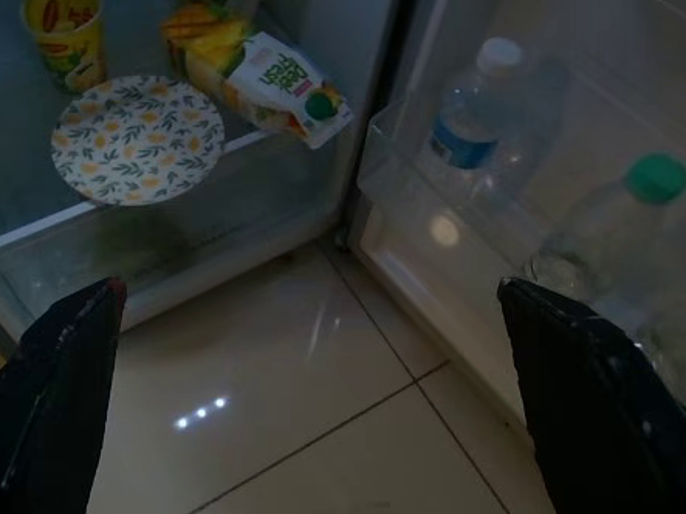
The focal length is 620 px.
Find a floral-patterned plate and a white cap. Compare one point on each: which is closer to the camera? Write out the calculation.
Floral-patterned plate: at (138, 140), depth ≈ 54.4 cm
White cap: at (500, 54), depth ≈ 41.4 cm
Compare the depths: 41.4 < 54.4
Closer: white cap
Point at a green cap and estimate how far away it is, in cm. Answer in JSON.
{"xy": [657, 178], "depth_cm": 37.7}
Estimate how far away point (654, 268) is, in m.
0.406
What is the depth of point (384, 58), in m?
0.522
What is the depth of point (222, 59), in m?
0.529
